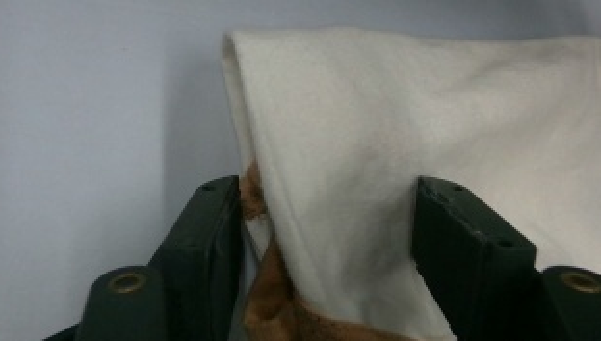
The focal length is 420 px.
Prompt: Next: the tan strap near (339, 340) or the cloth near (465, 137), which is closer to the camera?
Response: The tan strap

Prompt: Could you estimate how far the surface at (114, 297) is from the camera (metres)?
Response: 0.06 metres

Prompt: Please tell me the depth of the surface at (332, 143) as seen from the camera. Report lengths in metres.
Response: 0.10 metres

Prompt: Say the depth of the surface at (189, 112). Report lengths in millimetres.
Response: 114 millimetres

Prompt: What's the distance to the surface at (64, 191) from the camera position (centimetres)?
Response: 10 centimetres

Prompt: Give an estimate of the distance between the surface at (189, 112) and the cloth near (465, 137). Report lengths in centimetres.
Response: 7 centimetres

